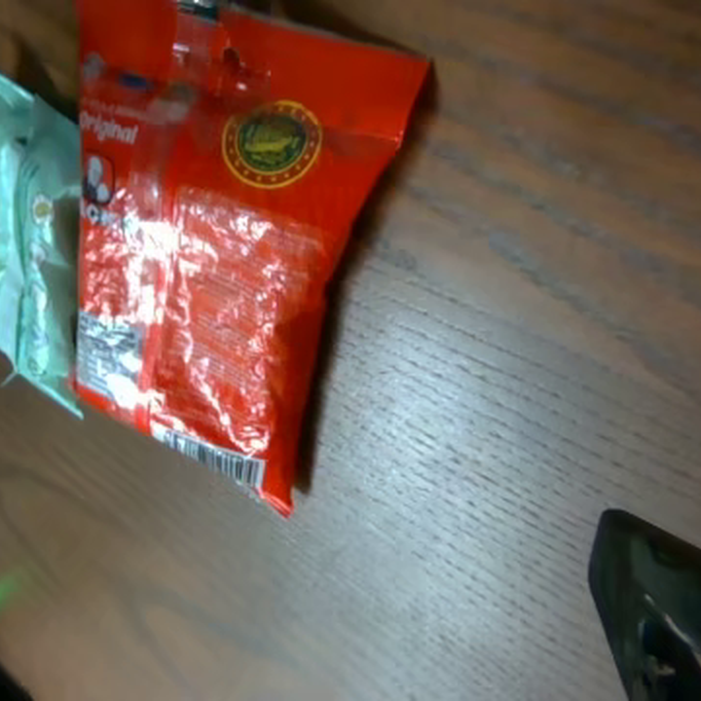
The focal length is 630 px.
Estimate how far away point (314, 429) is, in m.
0.236
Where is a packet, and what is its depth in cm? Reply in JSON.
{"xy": [246, 110], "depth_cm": 18.7}
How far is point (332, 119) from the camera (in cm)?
18.0
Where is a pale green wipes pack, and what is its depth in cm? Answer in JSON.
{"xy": [22, 205], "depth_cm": 24.0}
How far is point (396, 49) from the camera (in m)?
0.183
